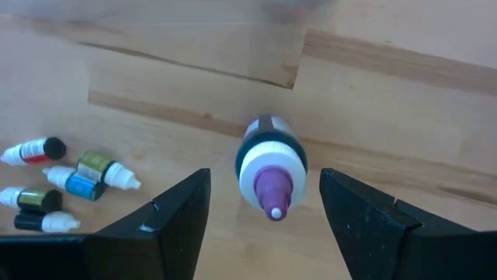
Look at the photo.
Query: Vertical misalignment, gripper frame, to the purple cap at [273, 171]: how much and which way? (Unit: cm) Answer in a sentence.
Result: Looking through the wrist camera, the vertical separation between the gripper's forward line and the purple cap at [273, 171] is 1.1 centimeters up.
